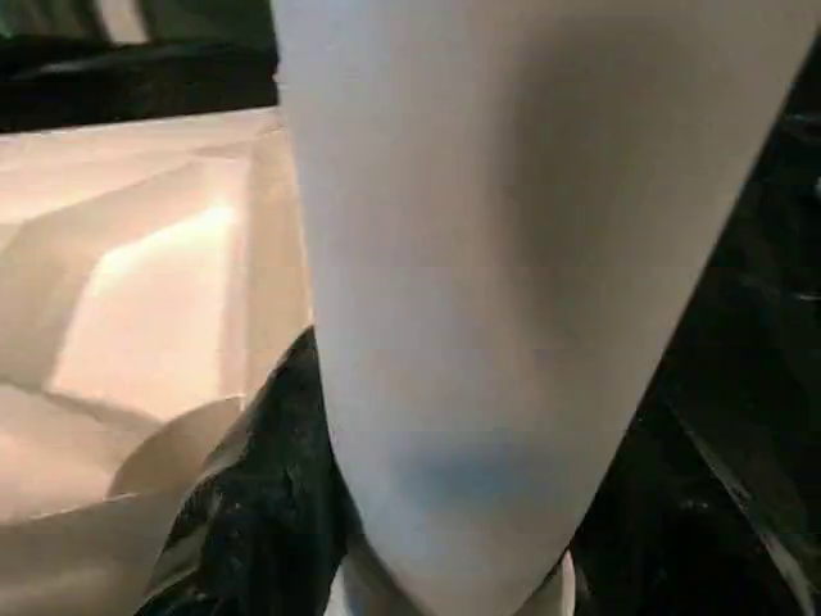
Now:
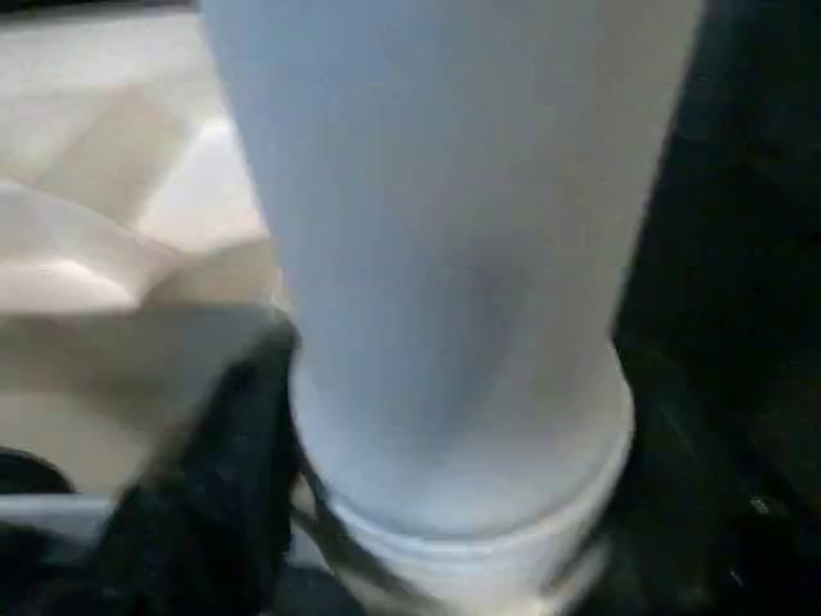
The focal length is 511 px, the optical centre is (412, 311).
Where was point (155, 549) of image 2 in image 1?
on the gripper
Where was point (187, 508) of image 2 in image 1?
on the gripper
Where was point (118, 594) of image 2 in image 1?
on the gripper
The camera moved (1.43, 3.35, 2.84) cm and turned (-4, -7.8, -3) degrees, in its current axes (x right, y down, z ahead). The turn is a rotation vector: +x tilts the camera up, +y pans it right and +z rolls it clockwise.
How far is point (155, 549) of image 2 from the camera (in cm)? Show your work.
Match in image 1: it moves with the camera, so can't triangulate
Depth ≈ 5.5 cm
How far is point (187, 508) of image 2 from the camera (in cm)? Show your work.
Match in image 1: it moves with the camera, so can't triangulate
Depth ≈ 6.0 cm
